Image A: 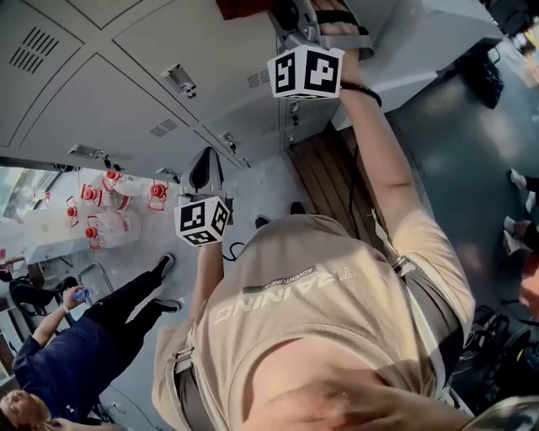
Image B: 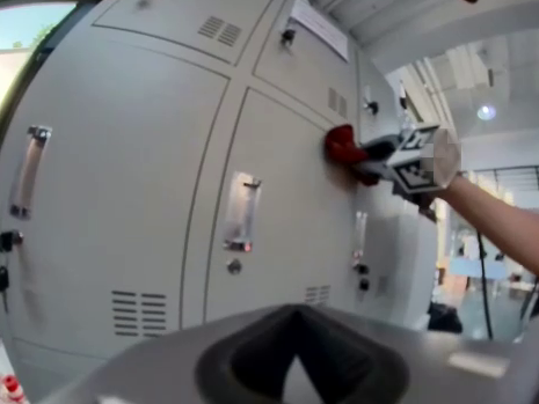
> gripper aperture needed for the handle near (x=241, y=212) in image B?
1.6 inches or so.
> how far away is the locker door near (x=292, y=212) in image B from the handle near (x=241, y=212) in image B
About 3.5 inches, straight-line.
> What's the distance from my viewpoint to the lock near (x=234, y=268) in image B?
Roughly 9.1 inches.
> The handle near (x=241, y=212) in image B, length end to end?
4.3 inches.
